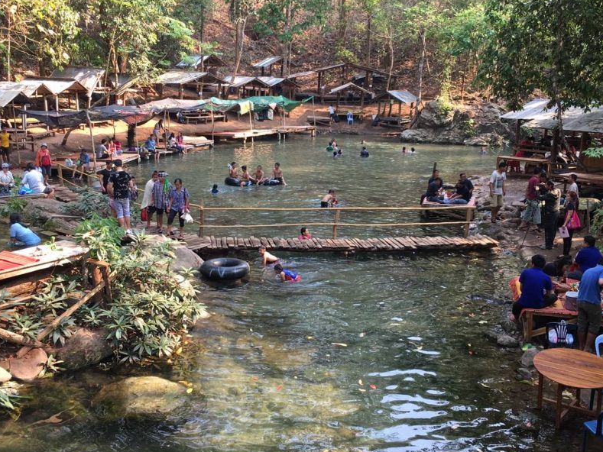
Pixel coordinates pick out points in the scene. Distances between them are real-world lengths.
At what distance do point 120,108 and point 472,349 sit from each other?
2081cm

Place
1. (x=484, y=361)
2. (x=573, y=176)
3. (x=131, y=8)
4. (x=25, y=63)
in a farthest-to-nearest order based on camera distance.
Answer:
(x=25, y=63), (x=131, y=8), (x=573, y=176), (x=484, y=361)

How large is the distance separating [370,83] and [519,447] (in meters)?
45.3

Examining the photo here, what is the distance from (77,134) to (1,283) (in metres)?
24.4

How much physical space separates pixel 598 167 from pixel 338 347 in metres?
14.6

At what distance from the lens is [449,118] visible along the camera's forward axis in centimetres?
4116

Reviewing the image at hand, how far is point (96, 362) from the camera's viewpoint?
8.87 meters

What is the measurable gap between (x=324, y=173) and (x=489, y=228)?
1111 cm

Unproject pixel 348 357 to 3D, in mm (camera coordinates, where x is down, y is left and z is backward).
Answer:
(2091, -750, -9332)

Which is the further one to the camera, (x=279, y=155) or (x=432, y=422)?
(x=279, y=155)

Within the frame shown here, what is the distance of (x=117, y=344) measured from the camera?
8.99m

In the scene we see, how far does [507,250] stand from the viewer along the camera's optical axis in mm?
15254

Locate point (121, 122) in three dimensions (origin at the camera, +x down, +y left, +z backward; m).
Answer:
(-6.02, 10.49, -34.35)

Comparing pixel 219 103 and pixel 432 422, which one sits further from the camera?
pixel 219 103

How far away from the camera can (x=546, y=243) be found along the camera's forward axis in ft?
46.7

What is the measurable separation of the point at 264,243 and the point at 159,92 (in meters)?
31.7

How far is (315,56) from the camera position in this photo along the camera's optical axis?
56918 mm

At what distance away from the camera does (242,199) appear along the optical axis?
69.1 feet

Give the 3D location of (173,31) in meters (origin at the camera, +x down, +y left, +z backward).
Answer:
(-12.02, 7.95, -36.67)

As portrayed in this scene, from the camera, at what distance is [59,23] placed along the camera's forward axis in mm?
25143

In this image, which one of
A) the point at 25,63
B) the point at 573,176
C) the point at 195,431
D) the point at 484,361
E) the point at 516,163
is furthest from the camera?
the point at 25,63

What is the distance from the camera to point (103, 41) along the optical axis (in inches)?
1411

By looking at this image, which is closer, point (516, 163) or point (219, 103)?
point (516, 163)
